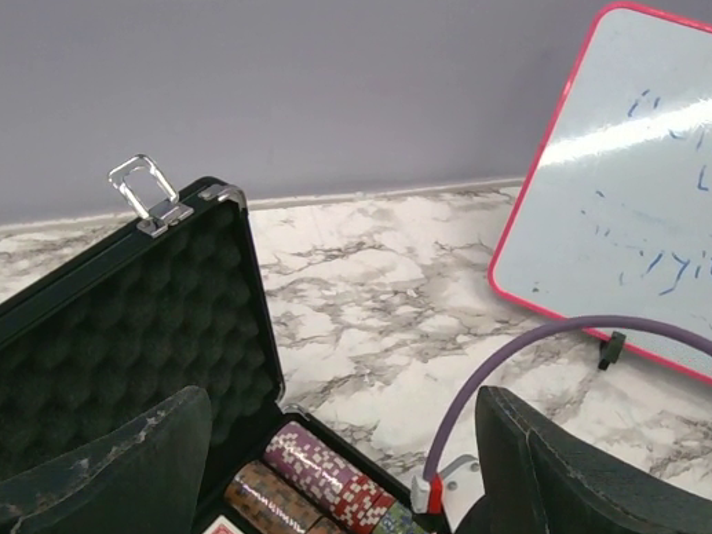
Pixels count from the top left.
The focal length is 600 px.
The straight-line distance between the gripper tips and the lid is 0.234 metres.
